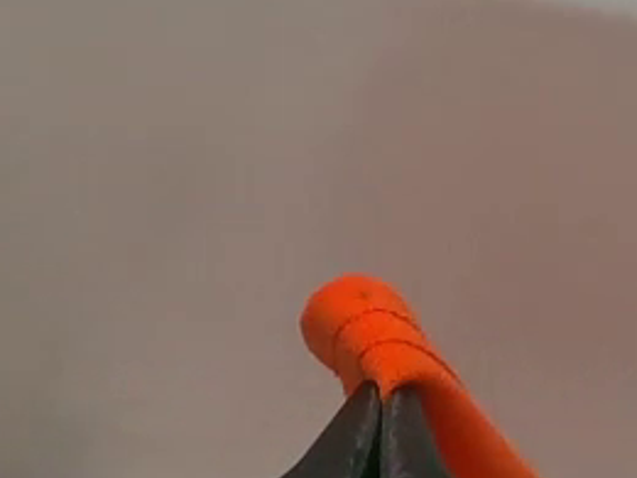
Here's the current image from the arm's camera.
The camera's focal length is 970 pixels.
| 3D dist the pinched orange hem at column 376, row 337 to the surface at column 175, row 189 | 21 inches. |
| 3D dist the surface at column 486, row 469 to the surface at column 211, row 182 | 21 inches. |
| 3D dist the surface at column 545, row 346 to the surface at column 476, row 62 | 9 inches. |
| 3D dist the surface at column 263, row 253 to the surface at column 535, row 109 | 8 inches. |
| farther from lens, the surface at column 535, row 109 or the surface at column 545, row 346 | The surface at column 545, row 346. |
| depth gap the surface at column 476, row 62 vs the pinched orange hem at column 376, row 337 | 17 inches. |
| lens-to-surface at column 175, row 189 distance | 26 inches. |
